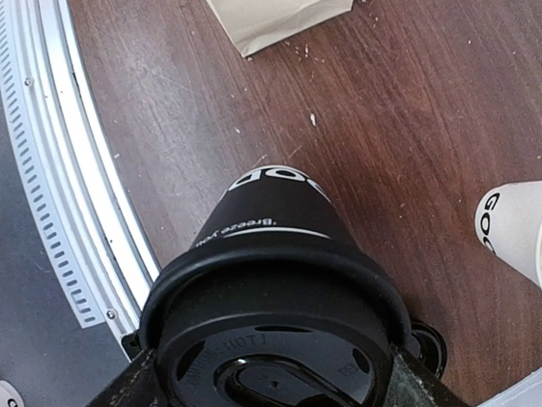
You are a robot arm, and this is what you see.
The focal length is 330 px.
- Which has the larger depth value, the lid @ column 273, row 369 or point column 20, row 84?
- Point column 20, row 84
